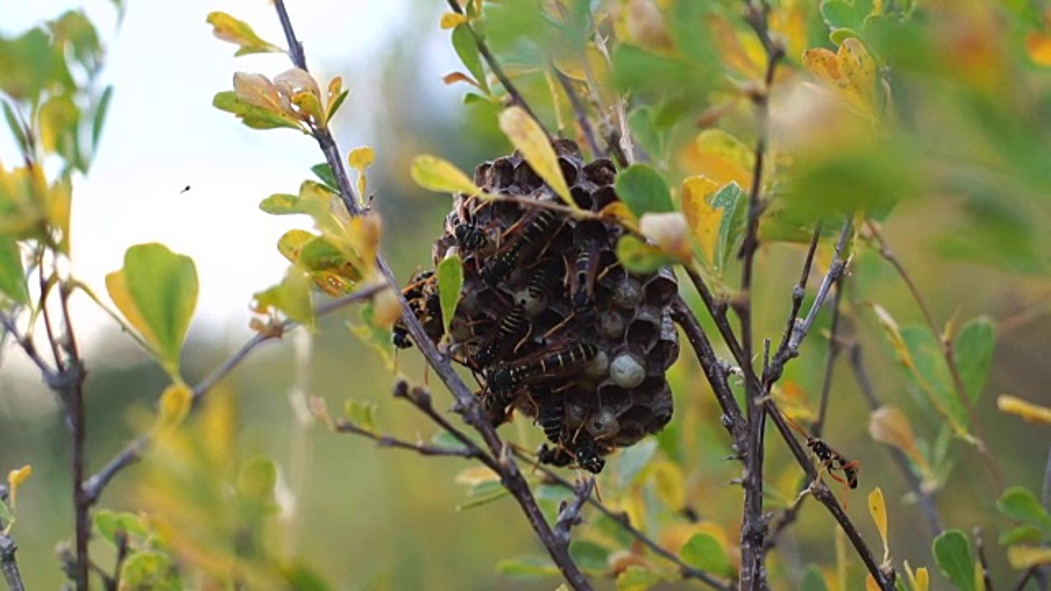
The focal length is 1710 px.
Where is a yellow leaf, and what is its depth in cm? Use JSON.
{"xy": [536, 150], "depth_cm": 22.0}
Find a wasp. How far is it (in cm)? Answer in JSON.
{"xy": [541, 366], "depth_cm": 24.7}
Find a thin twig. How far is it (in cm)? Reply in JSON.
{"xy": [207, 383], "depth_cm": 21.1}
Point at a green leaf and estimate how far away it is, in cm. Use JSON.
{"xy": [161, 296], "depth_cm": 22.0}
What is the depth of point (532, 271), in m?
0.250
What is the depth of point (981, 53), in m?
0.155
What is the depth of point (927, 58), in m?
0.158
